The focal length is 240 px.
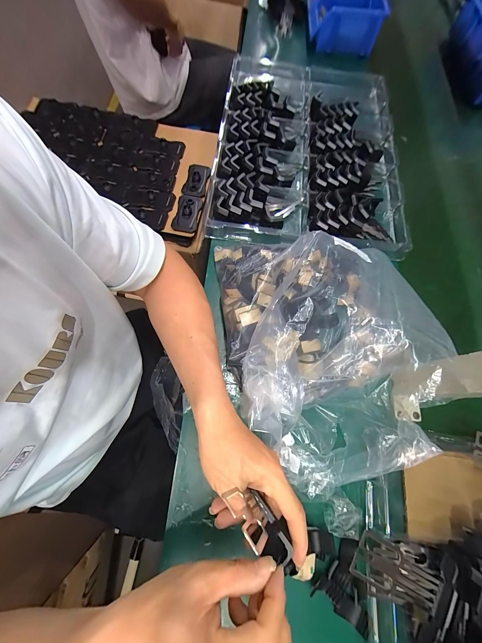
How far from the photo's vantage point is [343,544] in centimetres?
28.7

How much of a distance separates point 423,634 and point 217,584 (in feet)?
0.766

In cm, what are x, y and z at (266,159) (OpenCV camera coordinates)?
(4.6, -29.4, 43.4)

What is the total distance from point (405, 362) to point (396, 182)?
38.7cm

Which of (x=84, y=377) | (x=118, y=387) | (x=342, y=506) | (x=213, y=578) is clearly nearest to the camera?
(x=213, y=578)

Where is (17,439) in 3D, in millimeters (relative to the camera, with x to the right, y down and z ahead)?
(-219, 115, 233)

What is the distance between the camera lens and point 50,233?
8.04 inches

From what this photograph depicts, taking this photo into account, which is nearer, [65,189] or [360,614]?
[65,189]

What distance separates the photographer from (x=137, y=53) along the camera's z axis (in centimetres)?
71.0

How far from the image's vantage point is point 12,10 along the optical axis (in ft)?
3.035

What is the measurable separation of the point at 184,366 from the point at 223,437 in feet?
0.306

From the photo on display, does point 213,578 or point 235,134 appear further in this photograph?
point 235,134

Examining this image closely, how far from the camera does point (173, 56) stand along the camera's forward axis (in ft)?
2.481

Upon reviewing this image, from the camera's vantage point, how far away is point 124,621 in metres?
0.186

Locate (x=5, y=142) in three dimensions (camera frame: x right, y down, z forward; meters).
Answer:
(-0.170, -0.129, 0.172)

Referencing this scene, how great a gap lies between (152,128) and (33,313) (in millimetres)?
691

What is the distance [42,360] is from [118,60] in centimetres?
92.7

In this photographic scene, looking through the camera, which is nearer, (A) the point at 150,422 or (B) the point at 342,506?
(B) the point at 342,506

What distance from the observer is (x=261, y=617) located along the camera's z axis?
0.175 m

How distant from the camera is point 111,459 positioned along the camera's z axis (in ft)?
1.333

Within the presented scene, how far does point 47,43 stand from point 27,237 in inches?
58.23

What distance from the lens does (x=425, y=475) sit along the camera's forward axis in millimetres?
316

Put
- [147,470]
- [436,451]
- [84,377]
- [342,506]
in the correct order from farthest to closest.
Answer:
1. [147,470]
2. [84,377]
3. [342,506]
4. [436,451]
